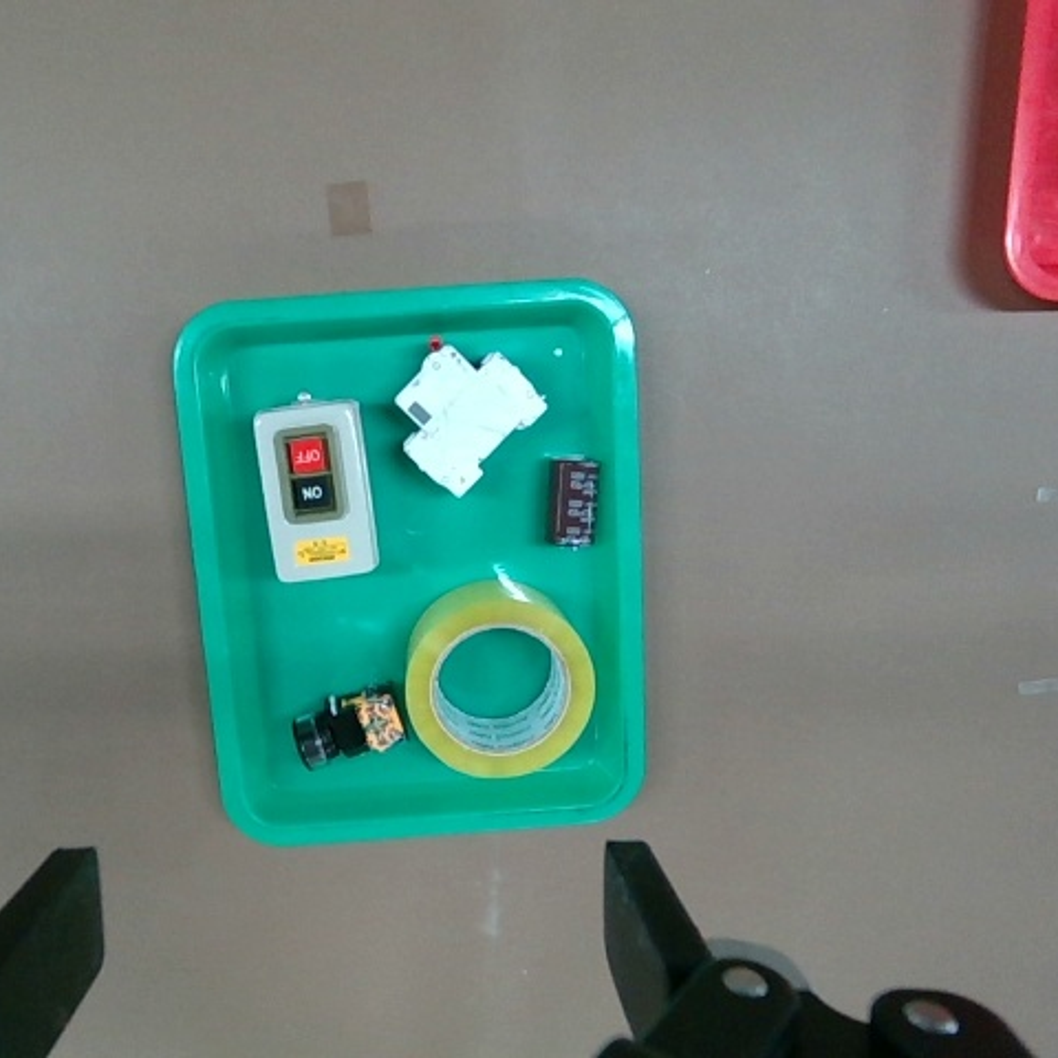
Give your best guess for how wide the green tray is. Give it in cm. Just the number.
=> 26.2
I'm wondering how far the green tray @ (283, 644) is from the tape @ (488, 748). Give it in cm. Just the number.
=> 14.3
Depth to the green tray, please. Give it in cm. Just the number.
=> 54.1
